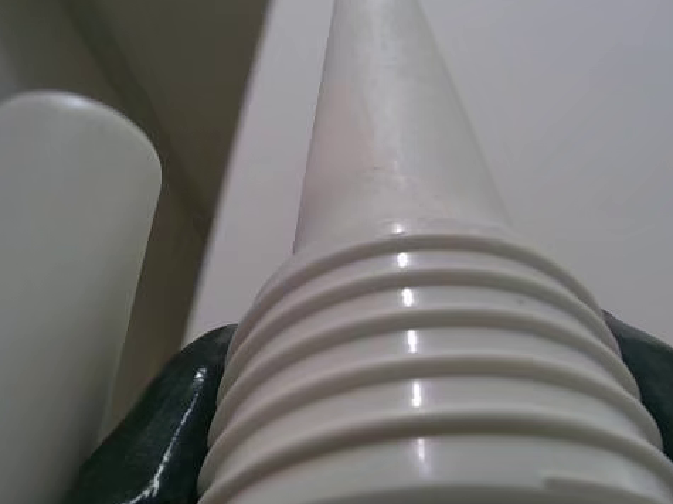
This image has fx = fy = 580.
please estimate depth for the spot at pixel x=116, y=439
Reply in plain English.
Measured from the camera, the spot at pixel x=116, y=439 is 63mm away.
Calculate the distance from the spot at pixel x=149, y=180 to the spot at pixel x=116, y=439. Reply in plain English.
Between the spot at pixel x=149, y=180 and the spot at pixel x=116, y=439, the distance is 49mm.
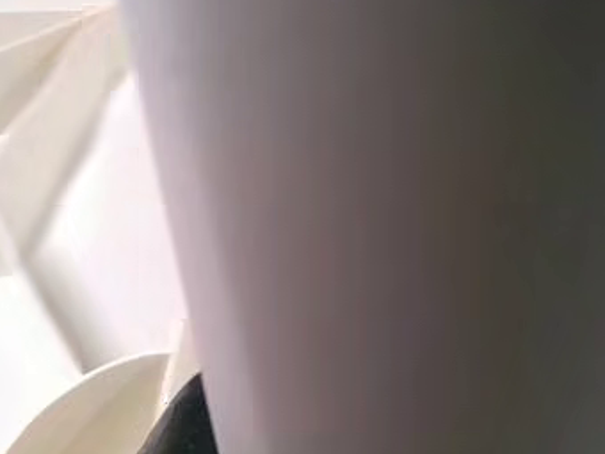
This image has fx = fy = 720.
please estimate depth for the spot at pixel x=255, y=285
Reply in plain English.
Measured from the camera, the spot at pixel x=255, y=285 is 56mm away.
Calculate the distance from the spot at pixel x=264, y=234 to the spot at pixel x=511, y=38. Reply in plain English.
Between the spot at pixel x=264, y=234 and the spot at pixel x=511, y=38, the distance is 22mm.
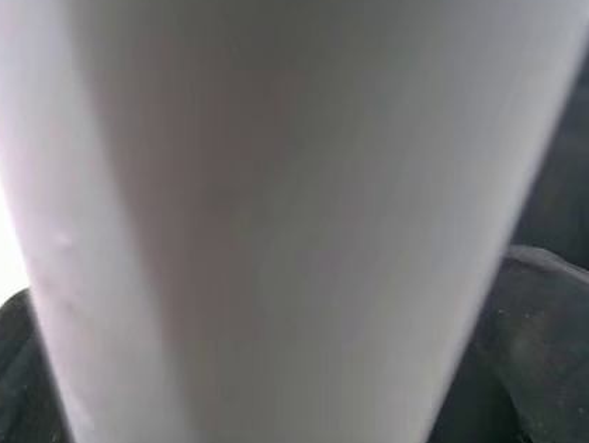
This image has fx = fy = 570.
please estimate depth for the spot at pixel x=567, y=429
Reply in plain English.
Measured from the camera, the spot at pixel x=567, y=429 is 70mm away.
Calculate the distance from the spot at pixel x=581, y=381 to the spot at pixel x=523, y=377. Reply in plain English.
Between the spot at pixel x=581, y=381 and the spot at pixel x=523, y=377, the distance is 11mm.
